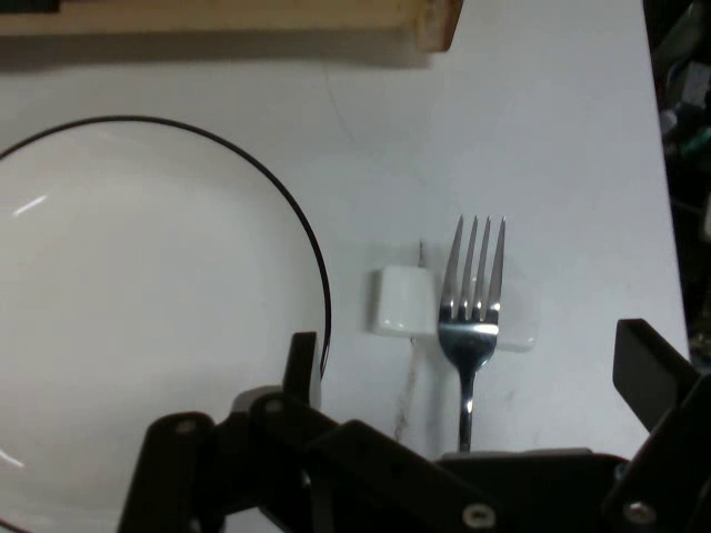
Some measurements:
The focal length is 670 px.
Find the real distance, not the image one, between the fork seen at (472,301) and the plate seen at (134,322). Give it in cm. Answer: 15.9
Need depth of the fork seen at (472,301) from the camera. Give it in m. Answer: 0.315
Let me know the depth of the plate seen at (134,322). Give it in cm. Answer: 31.8
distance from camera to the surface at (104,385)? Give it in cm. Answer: 31.2
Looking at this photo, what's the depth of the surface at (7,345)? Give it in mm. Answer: 308
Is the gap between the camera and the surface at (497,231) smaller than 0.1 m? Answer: No.
